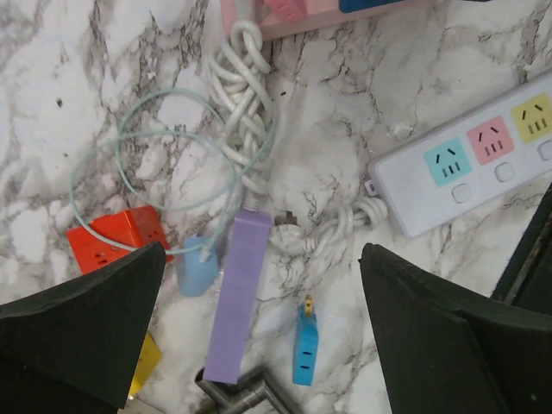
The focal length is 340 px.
Prompt: If the gripper were lined up over the purple strip but meant to reach the orange cube located at column 112, row 236, which way should it shift in the image, right or left?
Response: Left

Prompt: In a horizontally mirrored copy of this shot, the purple strip sits on which side of the orange cube located at column 112, row 236, right or left?
Response: Left

